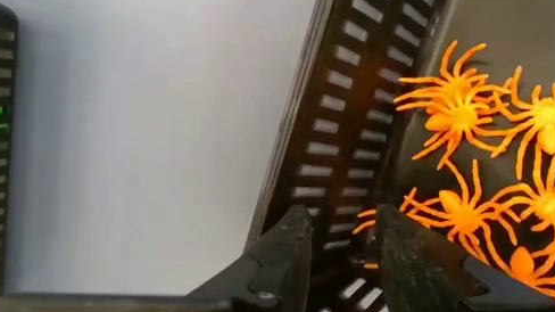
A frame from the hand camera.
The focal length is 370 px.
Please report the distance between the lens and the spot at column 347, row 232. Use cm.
12.8 cm.
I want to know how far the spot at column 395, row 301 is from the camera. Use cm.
8.3 cm.
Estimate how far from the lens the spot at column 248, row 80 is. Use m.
0.138 m.
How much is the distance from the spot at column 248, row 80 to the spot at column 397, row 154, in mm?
61 mm.
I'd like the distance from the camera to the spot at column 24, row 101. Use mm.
151 mm.
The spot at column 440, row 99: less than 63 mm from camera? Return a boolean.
False
